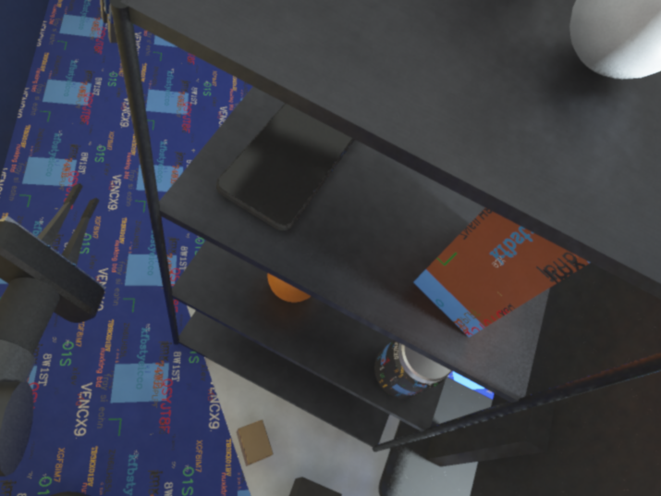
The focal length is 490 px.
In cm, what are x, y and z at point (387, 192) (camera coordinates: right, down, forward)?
(5.5, -5.4, 47.3)

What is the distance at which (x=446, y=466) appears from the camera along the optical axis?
76.1cm

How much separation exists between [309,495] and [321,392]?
151 millimetres

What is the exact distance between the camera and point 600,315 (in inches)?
21.60

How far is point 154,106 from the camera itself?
0.951 metres

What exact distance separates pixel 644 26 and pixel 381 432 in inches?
25.65

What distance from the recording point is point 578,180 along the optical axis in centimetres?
25.5

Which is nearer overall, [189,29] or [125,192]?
[189,29]

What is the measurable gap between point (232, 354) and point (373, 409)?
23.5 cm

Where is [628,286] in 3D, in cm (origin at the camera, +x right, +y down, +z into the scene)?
(31.5, 4.0, 52.5)

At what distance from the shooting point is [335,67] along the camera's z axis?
253 millimetres

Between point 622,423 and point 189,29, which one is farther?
point 622,423

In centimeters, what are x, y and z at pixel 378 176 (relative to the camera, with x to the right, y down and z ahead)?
(4.7, -7.0, 47.9)

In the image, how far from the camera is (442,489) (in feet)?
2.445

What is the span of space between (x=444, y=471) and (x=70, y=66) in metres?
0.986

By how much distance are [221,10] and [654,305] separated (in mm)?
461

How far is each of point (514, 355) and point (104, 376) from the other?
1.891 feet

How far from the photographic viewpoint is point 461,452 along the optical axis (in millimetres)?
654

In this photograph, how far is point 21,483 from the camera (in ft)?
2.111

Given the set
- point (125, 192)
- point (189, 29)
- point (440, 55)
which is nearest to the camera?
point (189, 29)

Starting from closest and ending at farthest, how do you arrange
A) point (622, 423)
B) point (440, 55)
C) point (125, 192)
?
point (440, 55), point (622, 423), point (125, 192)

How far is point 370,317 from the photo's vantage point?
1.348 ft
